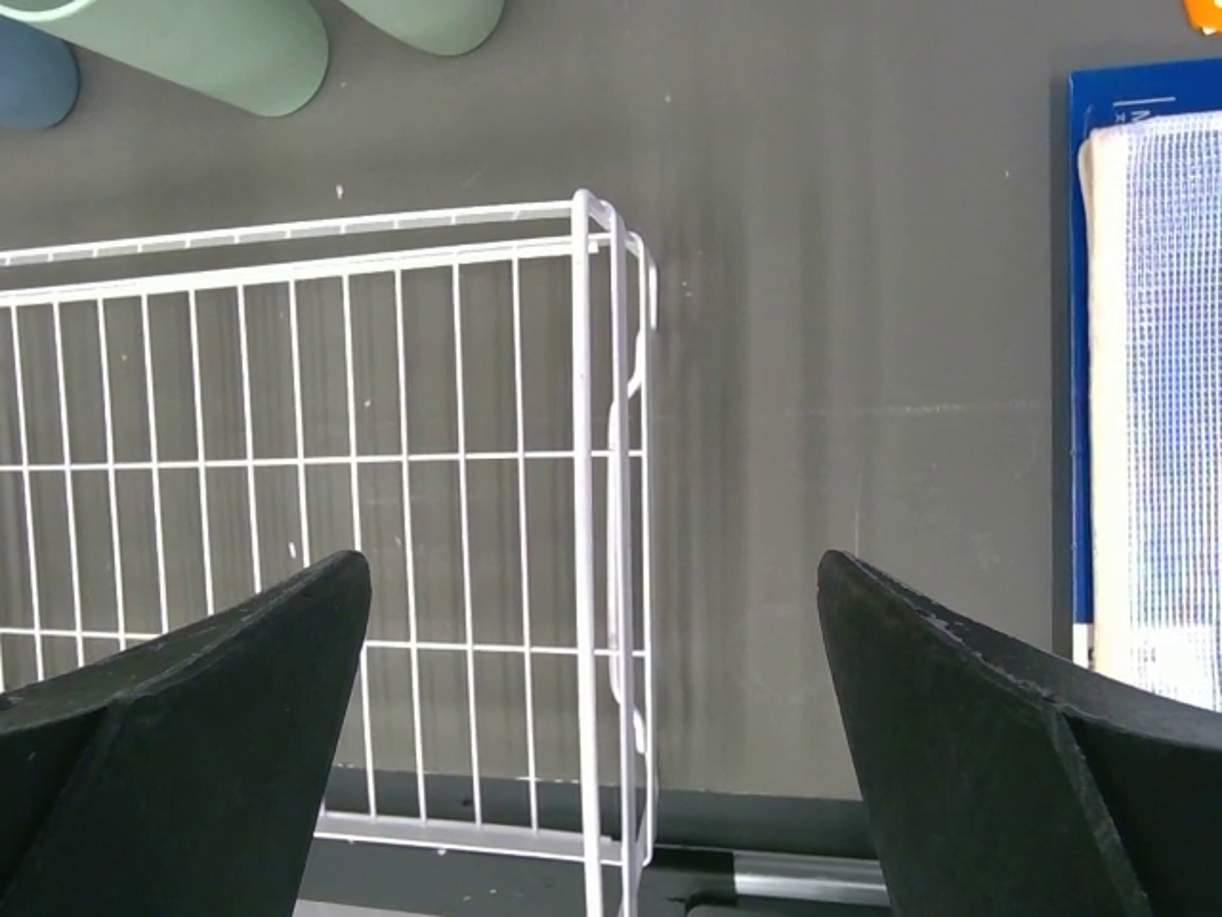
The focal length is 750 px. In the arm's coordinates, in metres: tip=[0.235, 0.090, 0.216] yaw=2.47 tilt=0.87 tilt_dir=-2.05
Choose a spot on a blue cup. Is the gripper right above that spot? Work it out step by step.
Blue cup: pixel (41, 77)
Spot straight below the gripper: (692, 497)
Gap right in the image ~ -0.326 m
Gap up in the image ~ 0.208 m
Image right, in the arm's axes = (cos(yaw), sin(yaw)) = (cos(2.47), sin(2.47)) = (-0.783, 0.622)
Image up, in the arm's axes = (-sin(yaw), cos(yaw)) = (-0.622, -0.783)
Move = gap right * image right + gap up * image up = -0.326 * (-0.783, 0.622) + 0.208 * (-0.622, -0.783) = (0.126, -0.366) m
New position = tip + move = (0.235, 0.090) + (0.126, -0.366) = (0.361, -0.276) m
Distance to move = sqrt(0.126**2 + (-0.366)**2) = 0.387 m
Lined up (within 0.02 m)? 0.387 >= 0.02, so no
